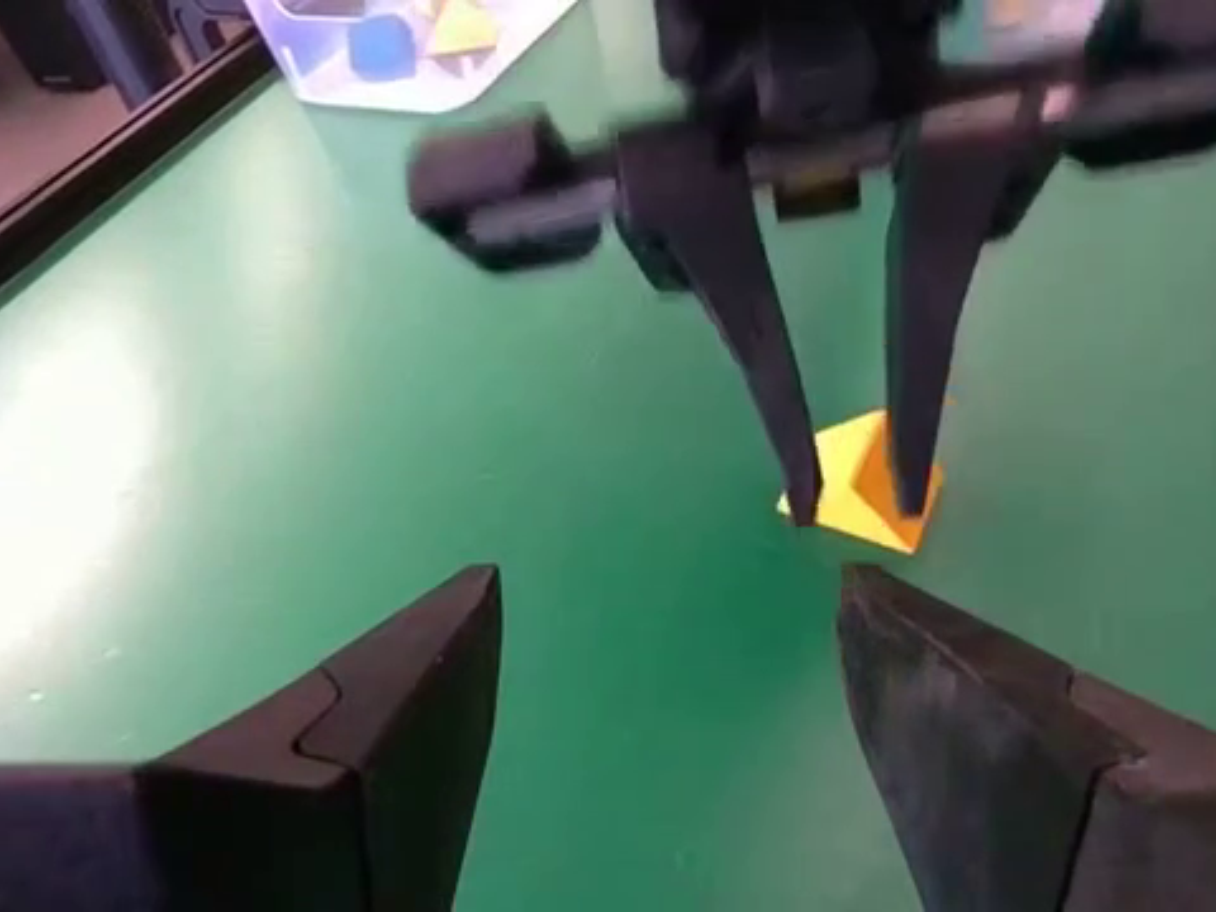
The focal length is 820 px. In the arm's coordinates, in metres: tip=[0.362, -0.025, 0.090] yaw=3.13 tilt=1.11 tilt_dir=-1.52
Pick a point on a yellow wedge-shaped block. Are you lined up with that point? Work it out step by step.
Yellow wedge-shaped block: at (860, 510)
Going straight down, the gripper lands at: (713, 856)
Error right in the picture: about 0.048 m
Error up in the picture: about 0.083 m
Picture right, in the arm's axes = (cos(yaw), sin(yaw)) = (cos(3.13), sin(3.13)) = (-1.000, 0.012)
Picture up, in the arm's axes = (-sin(yaw), cos(yaw)) = (-0.012, -1.000)
Move = error right * picture right + error up * picture up = 0.048 * (-1.000, 0.012) + 0.083 * (-0.012, -1.000) = (-0.049, -0.082) m
Goal = tip + move = (0.362, -0.025) + (-0.049, -0.082) = (0.313, -0.107) m
Distance to move = sqrt((-0.049)^2 + (-0.082)^2) = 0.096 m
Lined up (within 0.02 m)? 0.096 >= 0.02, so no
